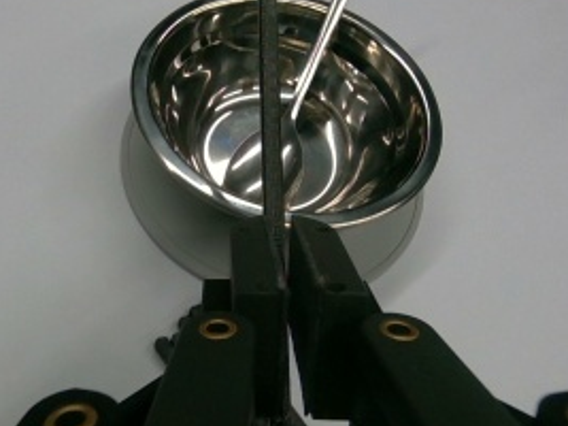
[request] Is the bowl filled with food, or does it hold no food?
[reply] It holds no food.
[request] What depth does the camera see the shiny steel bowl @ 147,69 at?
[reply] ~19.1 centimeters.
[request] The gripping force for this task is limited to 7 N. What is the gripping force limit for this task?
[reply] 7 N
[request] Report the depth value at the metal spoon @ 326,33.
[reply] ~23.4 centimeters.
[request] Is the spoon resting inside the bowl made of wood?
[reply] No, it appears to be metal.
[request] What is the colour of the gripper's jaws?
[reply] The gripper's jaws are black.
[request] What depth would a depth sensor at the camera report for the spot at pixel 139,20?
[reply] ~27.8 centimeters.
